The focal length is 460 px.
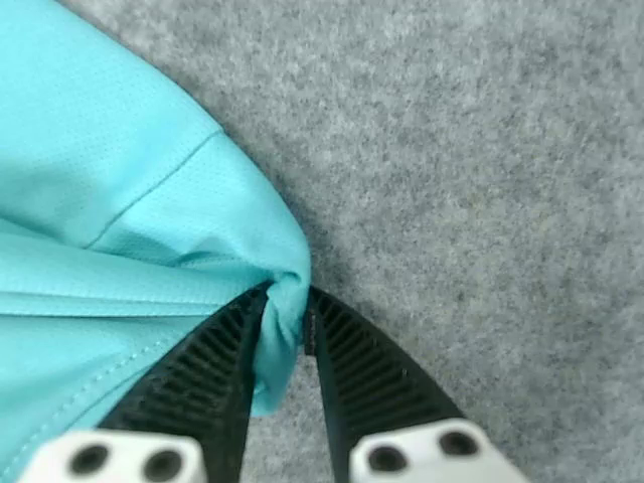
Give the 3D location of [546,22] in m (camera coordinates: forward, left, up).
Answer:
(0.120, -0.060, 0.056)

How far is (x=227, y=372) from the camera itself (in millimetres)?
96

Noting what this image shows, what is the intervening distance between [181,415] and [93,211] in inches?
2.48

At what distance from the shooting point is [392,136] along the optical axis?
0.12 metres

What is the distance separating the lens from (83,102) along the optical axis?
115mm

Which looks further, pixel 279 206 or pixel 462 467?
pixel 279 206

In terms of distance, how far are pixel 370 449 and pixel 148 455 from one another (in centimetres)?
3.5

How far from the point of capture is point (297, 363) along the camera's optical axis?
0.13 m

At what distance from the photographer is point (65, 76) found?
0.11 metres

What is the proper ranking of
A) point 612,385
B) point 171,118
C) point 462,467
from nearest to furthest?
point 462,467, point 171,118, point 612,385

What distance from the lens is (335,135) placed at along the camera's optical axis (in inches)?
4.85

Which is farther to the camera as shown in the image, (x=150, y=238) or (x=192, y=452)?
(x=150, y=238)

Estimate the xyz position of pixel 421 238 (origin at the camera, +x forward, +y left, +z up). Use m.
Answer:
(0.130, -0.030, -0.001)

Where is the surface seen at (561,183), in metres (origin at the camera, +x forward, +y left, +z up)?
(0.129, -0.069, 0.014)

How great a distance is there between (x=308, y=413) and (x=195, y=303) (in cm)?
4.8

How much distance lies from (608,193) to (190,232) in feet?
0.38

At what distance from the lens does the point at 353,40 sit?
11.9 cm

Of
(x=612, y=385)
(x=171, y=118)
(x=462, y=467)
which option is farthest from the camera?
(x=612, y=385)

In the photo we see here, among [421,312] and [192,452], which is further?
[421,312]

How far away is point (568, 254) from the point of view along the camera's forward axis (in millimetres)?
132

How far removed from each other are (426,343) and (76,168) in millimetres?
108

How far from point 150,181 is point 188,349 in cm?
4.6

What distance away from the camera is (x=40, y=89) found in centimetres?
11.4
